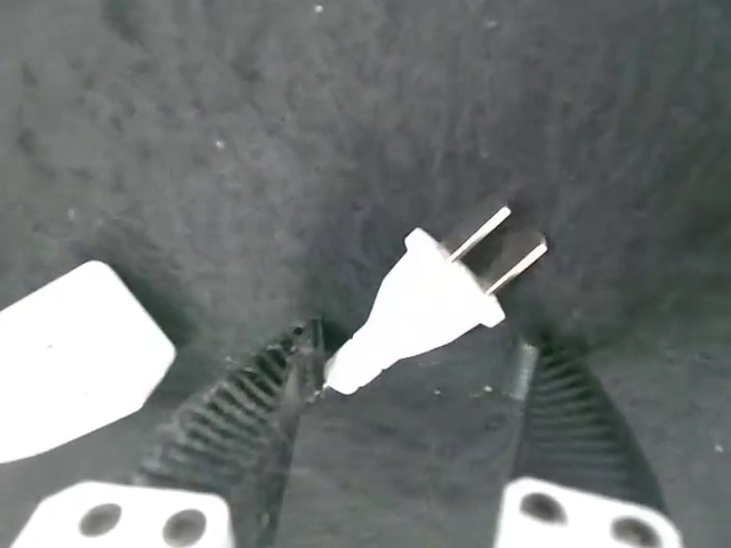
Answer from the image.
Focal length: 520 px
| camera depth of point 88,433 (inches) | 5 |
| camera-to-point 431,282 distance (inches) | 4 |
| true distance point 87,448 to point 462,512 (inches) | 4 |
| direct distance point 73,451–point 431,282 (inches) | 4 |
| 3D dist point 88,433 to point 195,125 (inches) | 4 |
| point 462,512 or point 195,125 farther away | point 462,512 |
